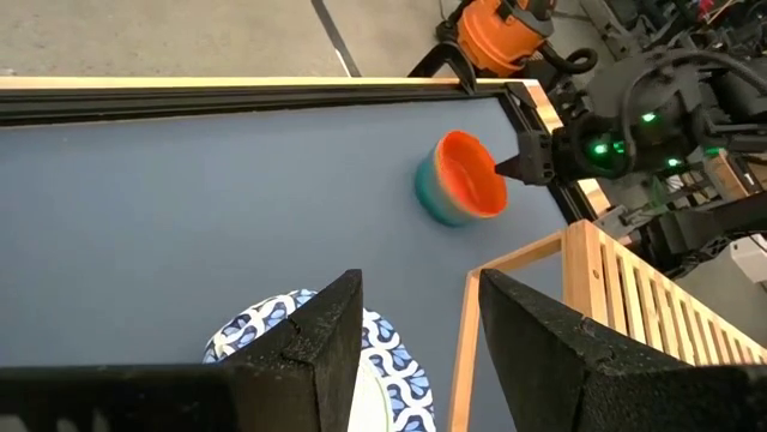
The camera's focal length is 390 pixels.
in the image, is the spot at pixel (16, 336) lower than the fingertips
yes

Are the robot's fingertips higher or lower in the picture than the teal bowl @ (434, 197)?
lower

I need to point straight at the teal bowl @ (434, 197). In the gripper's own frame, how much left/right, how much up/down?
right by 4.8 centimeters; down by 8.5 centimeters

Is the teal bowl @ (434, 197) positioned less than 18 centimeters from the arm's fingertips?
no

